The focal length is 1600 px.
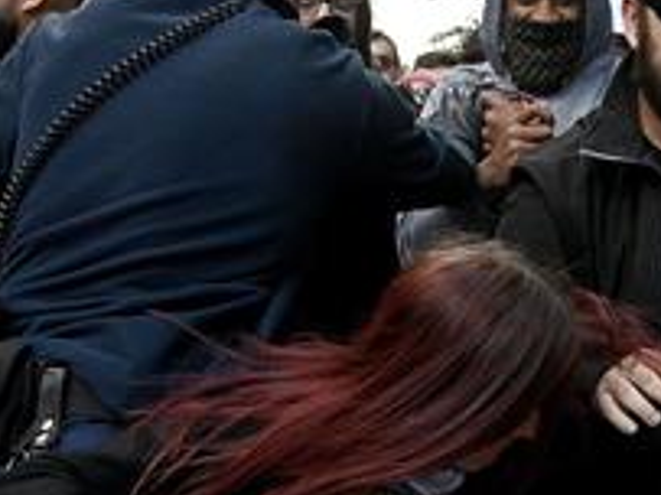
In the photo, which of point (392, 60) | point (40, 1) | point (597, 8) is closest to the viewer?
point (597, 8)

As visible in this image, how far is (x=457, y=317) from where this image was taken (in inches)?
83.9

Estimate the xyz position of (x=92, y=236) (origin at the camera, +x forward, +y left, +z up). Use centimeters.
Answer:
(244, 35, 2)

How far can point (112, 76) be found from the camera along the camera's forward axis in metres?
2.47

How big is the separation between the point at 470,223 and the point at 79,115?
4.20ft

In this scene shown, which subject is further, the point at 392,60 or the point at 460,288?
the point at 392,60

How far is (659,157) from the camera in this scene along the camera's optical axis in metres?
2.94

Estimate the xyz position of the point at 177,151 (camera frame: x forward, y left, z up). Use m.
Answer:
(2.41, 0.22, 0.14)

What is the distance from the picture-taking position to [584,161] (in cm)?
294

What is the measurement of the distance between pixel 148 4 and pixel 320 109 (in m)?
0.32

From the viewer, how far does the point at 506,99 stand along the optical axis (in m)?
3.60

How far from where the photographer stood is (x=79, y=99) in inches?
97.7

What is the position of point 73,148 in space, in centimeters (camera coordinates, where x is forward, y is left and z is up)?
(247, 38, 15)

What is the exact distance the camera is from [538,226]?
294cm

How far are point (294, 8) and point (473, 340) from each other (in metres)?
0.85

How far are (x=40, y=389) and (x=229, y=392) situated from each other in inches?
13.3

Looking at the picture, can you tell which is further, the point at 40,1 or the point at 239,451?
the point at 40,1

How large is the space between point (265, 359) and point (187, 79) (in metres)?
0.45

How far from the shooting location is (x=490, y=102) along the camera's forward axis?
141 inches

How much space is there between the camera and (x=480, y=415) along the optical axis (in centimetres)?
210

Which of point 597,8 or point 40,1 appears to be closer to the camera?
point 597,8

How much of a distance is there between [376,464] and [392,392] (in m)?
0.10

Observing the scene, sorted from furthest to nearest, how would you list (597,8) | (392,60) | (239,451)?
(392,60) → (597,8) → (239,451)
